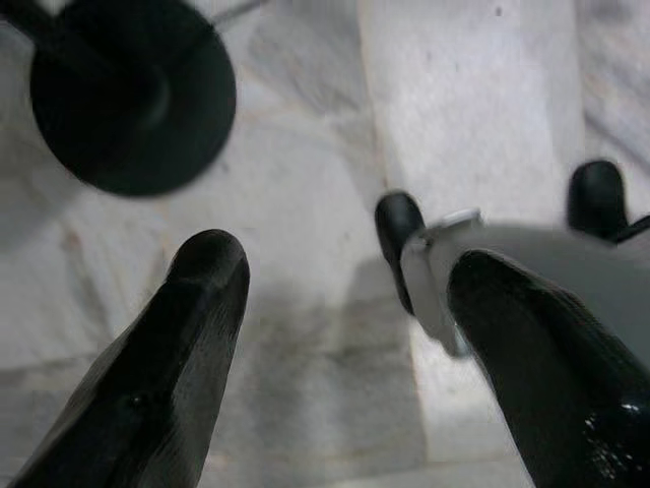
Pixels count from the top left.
[INFO] farther item, point x=524, y=54 vs point x=338, y=433: point x=338, y=433
[INFO] range to point x=372, y=414: 65.1 cm
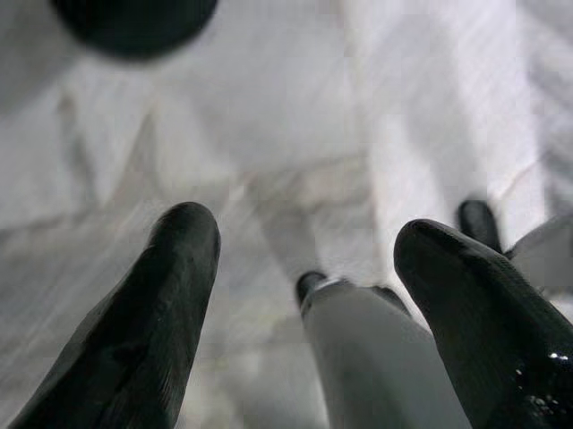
[INFO] range to point x=406, y=19: 61.5 cm
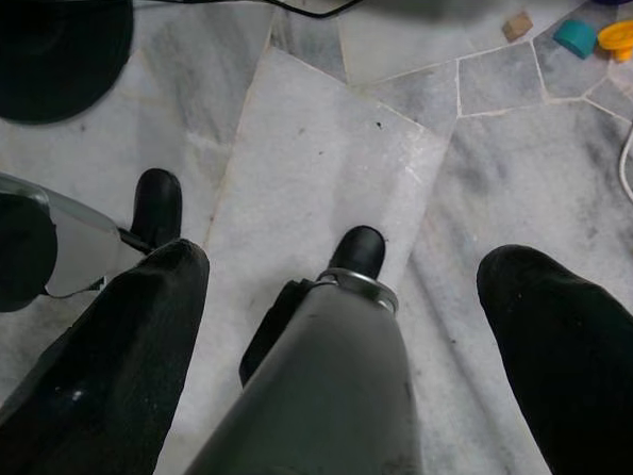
[INFO] range to point x=140, y=465: 6.9 cm
